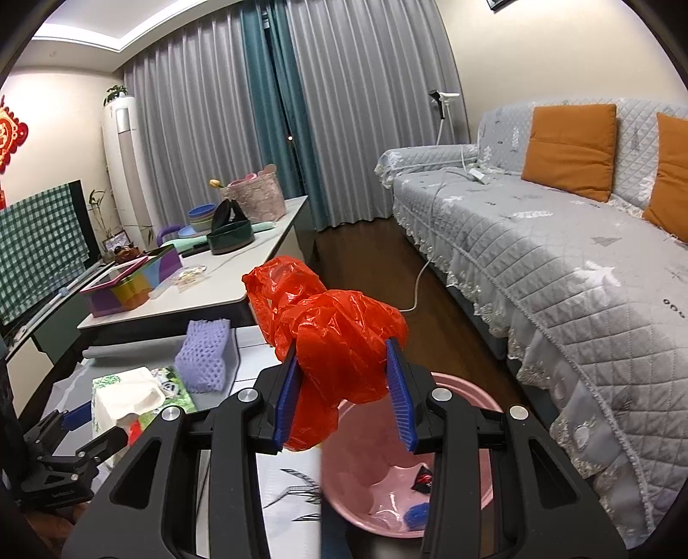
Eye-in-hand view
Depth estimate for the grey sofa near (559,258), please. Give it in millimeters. Approx. 331 mm.
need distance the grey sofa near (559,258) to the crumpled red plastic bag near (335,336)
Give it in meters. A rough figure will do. Approx. 0.43 m.
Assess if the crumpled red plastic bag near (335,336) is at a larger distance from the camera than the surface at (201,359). No.
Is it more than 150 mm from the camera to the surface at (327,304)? No.
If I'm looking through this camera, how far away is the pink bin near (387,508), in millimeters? Approx. 380 mm.
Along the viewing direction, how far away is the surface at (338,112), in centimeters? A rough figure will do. Approx. 183 cm.
